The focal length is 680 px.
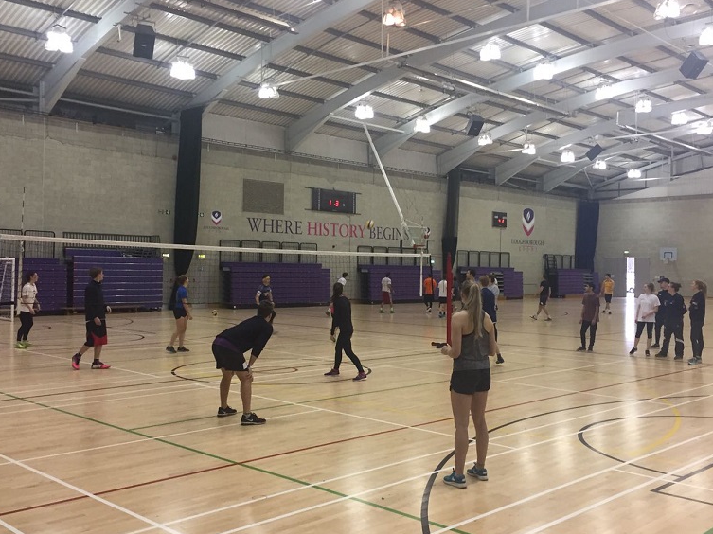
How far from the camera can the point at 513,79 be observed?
27661 mm

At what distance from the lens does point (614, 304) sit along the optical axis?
36675mm

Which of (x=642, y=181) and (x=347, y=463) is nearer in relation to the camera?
(x=347, y=463)

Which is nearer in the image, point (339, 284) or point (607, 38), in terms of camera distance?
point (339, 284)

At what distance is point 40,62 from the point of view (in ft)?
74.7

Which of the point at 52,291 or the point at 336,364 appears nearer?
the point at 336,364

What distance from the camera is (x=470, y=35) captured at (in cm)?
2279

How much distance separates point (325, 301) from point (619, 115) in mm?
17381

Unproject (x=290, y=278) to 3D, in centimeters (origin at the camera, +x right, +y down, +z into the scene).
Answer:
(-290, 52, 3009)

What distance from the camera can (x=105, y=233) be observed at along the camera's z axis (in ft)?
84.7

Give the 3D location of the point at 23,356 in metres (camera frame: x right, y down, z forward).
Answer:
(-6.84, 1.84, 14.27)

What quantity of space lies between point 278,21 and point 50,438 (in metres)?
15.6

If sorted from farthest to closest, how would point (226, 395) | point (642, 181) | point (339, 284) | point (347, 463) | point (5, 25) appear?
1. point (642, 181)
2. point (5, 25)
3. point (339, 284)
4. point (226, 395)
5. point (347, 463)

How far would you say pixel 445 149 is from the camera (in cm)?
3714

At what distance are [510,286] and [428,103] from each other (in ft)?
44.6

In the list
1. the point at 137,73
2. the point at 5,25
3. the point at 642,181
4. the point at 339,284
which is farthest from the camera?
the point at 642,181

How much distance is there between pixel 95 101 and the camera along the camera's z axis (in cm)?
2562

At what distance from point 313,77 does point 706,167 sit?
29061mm

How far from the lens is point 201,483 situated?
6099mm

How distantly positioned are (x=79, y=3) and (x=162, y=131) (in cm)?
808

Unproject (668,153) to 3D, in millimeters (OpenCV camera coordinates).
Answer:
(19804, -7191, 42827)

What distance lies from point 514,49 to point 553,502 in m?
22.9

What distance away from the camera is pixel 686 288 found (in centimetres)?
4203
